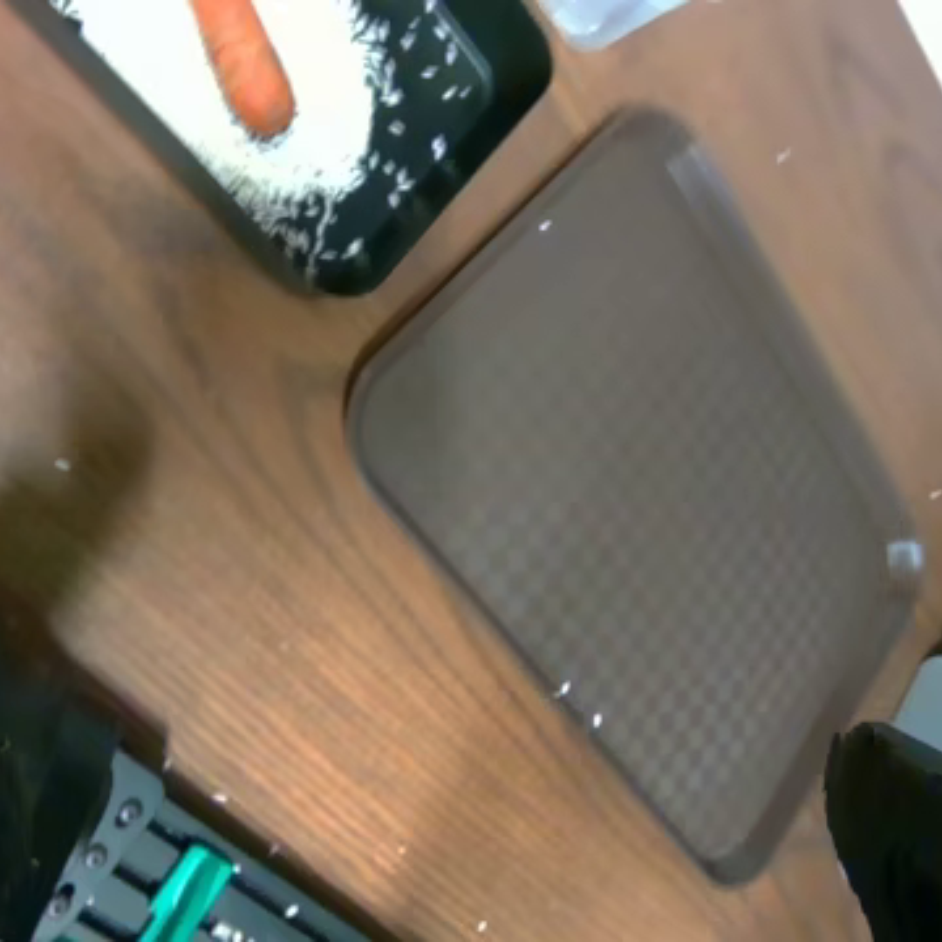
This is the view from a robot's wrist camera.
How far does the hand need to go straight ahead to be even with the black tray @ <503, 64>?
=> About 412 mm.
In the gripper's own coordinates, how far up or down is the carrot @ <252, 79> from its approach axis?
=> 64 mm up.
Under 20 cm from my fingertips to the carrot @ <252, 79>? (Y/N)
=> N.
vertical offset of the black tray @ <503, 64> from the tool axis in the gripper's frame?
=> 69 mm up.
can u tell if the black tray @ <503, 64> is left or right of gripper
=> Right.
